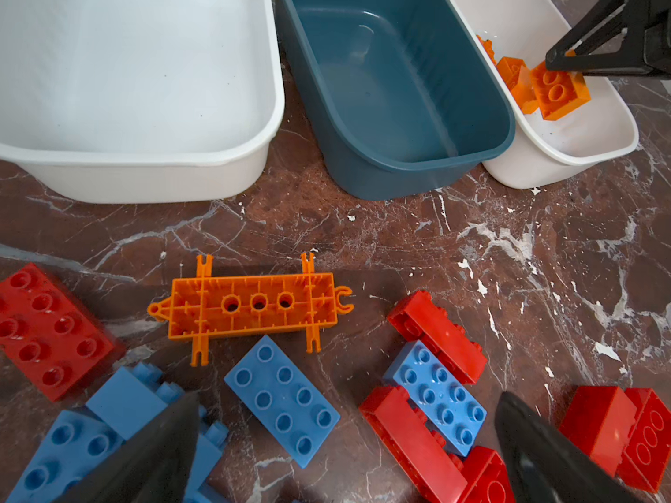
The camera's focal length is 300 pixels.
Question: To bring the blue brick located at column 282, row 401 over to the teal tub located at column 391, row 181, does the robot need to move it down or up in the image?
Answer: up

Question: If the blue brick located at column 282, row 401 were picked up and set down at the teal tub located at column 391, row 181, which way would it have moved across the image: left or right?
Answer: right

